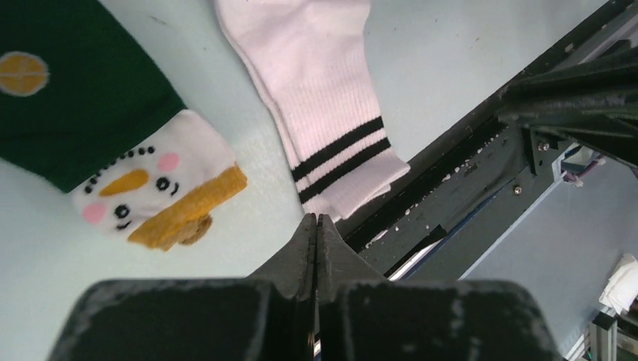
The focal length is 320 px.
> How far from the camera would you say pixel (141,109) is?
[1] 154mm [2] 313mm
1
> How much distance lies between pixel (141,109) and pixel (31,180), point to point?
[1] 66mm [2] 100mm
1
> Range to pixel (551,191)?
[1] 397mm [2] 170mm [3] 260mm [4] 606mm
1
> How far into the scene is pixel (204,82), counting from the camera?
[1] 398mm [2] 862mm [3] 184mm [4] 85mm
3
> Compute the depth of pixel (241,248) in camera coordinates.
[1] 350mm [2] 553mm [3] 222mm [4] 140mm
3
